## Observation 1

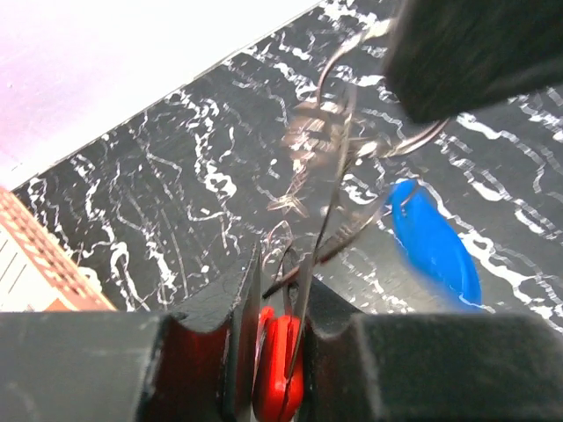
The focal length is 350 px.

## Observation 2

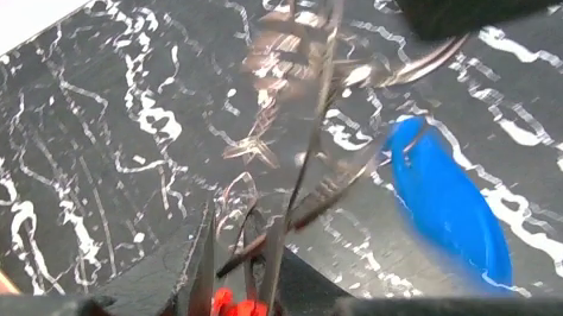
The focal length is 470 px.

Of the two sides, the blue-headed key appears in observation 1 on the right.
